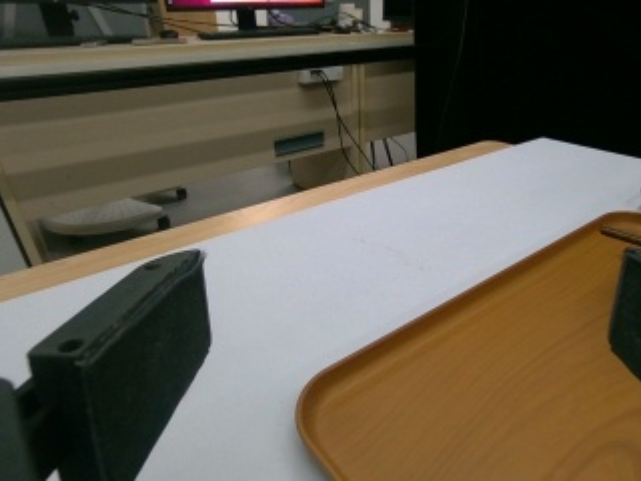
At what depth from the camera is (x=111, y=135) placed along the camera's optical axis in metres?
1.27

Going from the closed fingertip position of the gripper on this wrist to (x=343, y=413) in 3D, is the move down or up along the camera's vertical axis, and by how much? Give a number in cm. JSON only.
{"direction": "down", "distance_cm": 8.2}

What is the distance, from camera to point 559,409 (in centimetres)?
21.2

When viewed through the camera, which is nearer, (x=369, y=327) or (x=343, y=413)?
(x=343, y=413)

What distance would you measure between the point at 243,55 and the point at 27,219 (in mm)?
744

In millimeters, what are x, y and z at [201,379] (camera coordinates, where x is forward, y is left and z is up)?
(260, 68, -81)

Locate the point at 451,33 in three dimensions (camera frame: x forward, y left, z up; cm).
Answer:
(130.8, -40.7, 64.2)

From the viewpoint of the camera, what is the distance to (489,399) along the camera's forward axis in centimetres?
22.2

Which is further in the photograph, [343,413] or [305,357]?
[305,357]

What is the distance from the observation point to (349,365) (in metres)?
0.24

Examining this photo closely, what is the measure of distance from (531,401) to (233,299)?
21.3 cm

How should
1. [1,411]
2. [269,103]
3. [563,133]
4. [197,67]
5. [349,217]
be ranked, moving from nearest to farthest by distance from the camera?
[1,411] → [349,217] → [197,67] → [563,133] → [269,103]

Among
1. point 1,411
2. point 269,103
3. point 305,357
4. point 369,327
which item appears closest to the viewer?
point 1,411

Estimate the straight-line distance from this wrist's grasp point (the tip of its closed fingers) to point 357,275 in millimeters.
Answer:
235

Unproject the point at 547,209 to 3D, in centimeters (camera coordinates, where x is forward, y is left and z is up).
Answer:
(43.2, -23.7, 3.2)

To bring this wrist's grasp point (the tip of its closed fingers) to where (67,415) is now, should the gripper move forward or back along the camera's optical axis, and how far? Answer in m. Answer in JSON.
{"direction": "back", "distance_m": 0.051}

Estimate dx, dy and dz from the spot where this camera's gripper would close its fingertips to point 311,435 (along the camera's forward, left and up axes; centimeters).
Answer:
(9.8, 2.4, -8.7)

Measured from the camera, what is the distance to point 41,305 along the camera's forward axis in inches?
13.43

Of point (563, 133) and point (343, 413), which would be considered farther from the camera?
point (563, 133)

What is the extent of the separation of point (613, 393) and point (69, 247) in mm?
1911

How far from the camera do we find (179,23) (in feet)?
5.61

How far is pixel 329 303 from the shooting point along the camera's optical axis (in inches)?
12.45

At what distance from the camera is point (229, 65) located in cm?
108.4

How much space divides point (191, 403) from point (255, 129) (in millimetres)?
1335

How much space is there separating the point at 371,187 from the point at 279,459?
0.41m

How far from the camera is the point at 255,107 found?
1451 mm

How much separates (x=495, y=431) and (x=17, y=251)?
4.475 feet
